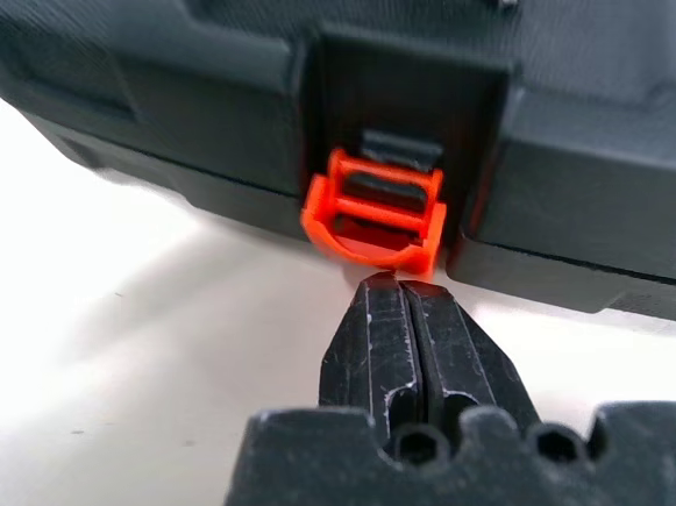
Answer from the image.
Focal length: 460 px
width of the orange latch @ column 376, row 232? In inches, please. 1.0 in
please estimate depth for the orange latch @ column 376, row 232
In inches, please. 3.6 in
